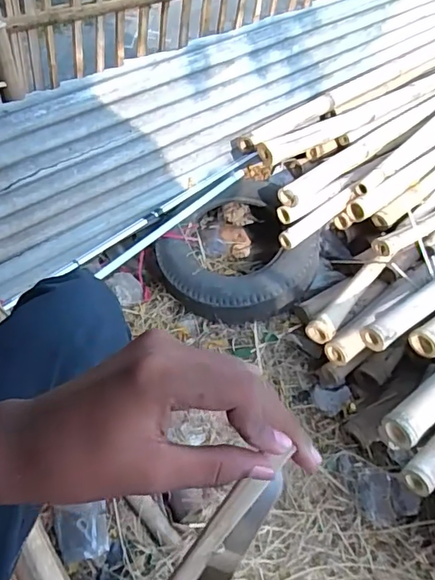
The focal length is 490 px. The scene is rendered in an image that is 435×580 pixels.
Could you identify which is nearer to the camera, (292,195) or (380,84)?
(292,195)

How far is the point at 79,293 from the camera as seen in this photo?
0.48m

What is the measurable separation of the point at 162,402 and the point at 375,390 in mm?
1439

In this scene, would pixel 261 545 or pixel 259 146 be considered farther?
pixel 259 146

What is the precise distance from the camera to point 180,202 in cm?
182.0

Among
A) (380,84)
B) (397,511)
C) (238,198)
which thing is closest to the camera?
(397,511)

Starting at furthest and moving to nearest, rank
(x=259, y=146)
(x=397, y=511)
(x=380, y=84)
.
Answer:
(x=380, y=84), (x=259, y=146), (x=397, y=511)

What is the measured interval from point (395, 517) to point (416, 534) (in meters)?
0.05

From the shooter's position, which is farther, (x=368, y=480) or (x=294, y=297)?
(x=294, y=297)

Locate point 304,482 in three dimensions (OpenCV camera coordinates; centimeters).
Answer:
(22.4, 49.9, 143.1)

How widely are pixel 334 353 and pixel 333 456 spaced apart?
0.957ft

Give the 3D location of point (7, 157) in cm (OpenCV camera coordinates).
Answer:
(-59.0, -37.3, 128.9)

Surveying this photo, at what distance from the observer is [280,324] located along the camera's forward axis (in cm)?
165.5

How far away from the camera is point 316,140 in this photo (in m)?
1.72

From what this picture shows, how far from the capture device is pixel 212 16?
171.6 cm

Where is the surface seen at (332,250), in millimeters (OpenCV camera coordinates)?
(417, -158, 1851)

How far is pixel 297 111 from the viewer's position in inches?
72.89

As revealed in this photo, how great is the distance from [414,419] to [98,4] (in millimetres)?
1368

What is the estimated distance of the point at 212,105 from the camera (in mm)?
1643

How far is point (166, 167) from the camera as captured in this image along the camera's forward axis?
1.69m

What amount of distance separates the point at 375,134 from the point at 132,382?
1863 mm

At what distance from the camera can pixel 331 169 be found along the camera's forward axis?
5.661 feet

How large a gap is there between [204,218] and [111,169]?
446mm
